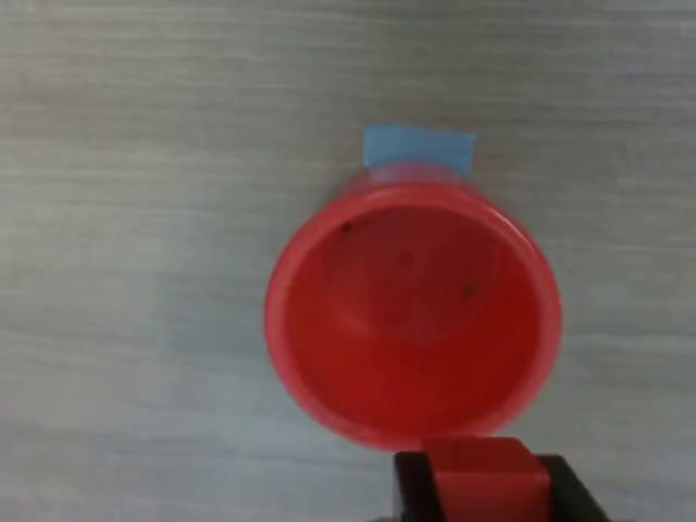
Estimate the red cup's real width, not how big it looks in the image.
94 mm
